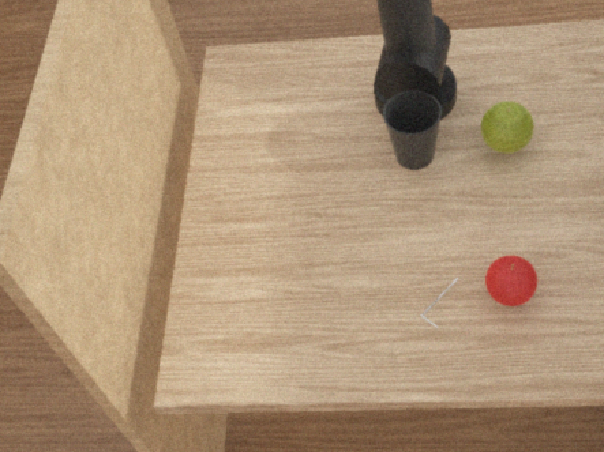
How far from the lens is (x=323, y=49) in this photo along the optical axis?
1649 millimetres

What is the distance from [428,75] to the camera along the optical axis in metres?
1.414

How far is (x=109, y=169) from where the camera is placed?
129.7cm

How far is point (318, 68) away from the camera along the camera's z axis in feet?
5.329

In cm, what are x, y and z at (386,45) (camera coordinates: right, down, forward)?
(13.5, -28.8, 143.3)

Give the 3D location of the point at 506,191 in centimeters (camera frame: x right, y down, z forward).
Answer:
(32.3, -5.5, 142.0)

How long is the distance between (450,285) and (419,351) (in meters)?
0.116

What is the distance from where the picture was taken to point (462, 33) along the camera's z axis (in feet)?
5.324

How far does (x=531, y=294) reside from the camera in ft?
4.168

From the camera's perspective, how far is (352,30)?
2545 mm

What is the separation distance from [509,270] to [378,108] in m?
0.410

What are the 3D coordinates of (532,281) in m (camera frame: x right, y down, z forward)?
(0.323, 0.077, 1.265)

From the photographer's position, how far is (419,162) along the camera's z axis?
4.749 feet

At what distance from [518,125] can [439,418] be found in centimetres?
73.6

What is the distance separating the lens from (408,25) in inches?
53.59
